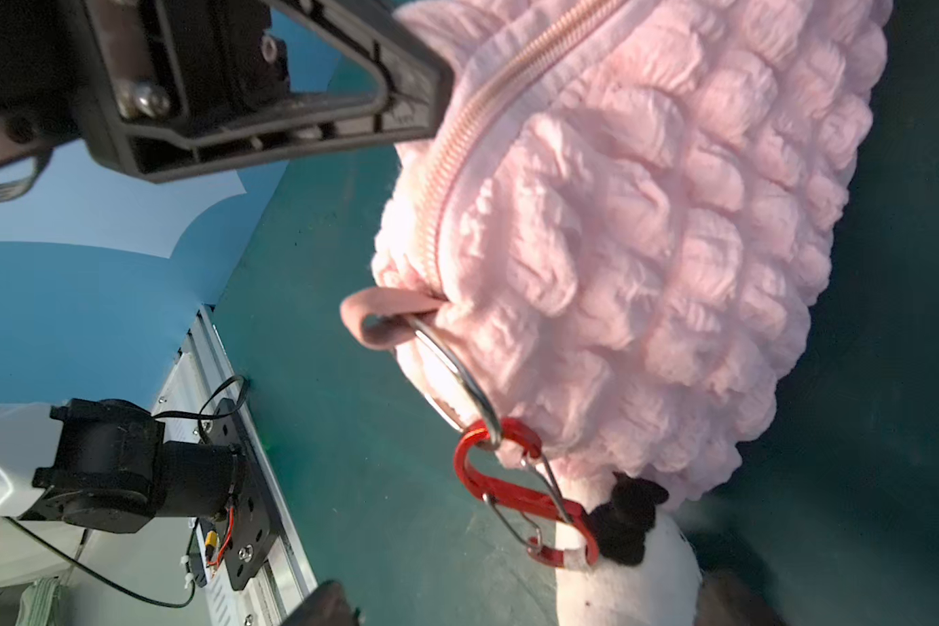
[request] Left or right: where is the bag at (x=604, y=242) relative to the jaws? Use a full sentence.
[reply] The side of the gripper that the bag at (x=604, y=242) is on is the right.
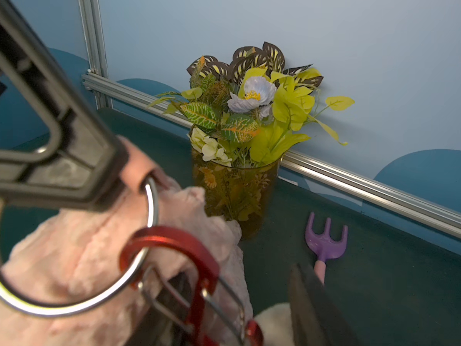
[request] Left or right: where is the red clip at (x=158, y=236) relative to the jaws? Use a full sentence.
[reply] The side of the gripper that the red clip at (x=158, y=236) is on is the left.
